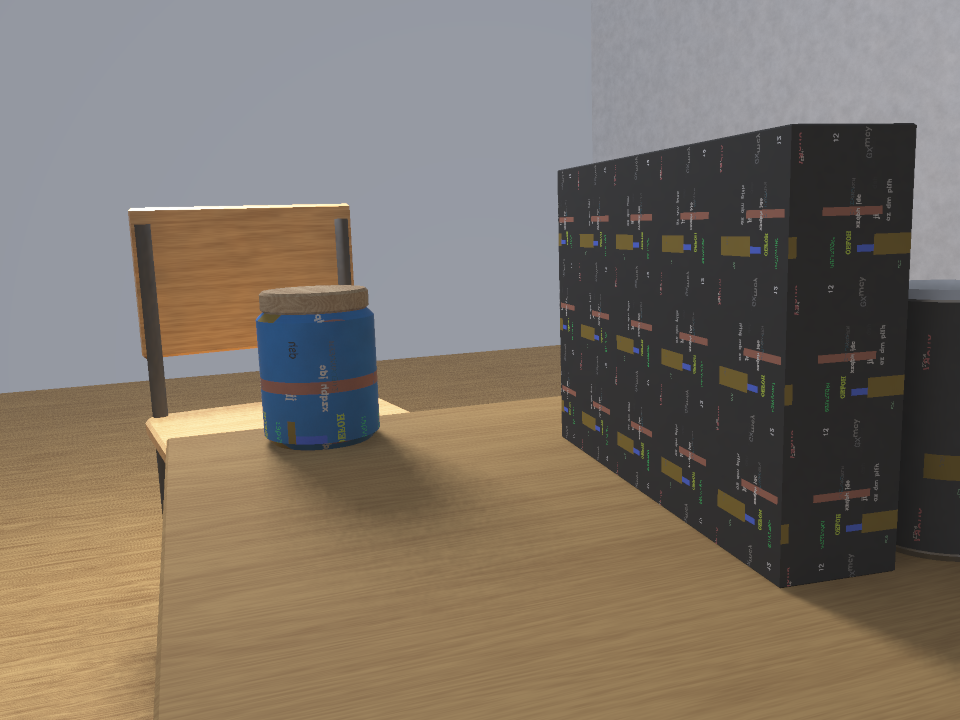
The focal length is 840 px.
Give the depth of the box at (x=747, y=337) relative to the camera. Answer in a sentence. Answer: From the lens, the box at (x=747, y=337) is about 0.366 m away.
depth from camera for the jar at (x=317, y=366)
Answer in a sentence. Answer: By my estimate, the jar at (x=317, y=366) is 0.588 m from the camera.
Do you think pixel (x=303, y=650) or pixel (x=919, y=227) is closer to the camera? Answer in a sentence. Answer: Of the two, pixel (x=303, y=650) and pixel (x=919, y=227), the one nearest the camera is pixel (x=303, y=650).
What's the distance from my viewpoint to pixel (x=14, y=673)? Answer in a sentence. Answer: In this image, the depth of pixel (x=14, y=673) is roughly 1.576 m.
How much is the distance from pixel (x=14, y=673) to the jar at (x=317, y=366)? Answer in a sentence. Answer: The estimated distance from the jar at (x=317, y=366) to pixel (x=14, y=673) is 1.374 m.
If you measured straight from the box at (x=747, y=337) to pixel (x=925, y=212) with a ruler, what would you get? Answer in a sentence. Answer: The Euclidean distance from the box at (x=747, y=337) to pixel (x=925, y=212) measures 3.873 m.
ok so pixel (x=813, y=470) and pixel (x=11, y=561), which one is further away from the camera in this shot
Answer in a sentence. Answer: Comparing how far pixel (x=813, y=470) and pixel (x=11, y=561) are from the camera, the farther is pixel (x=11, y=561).
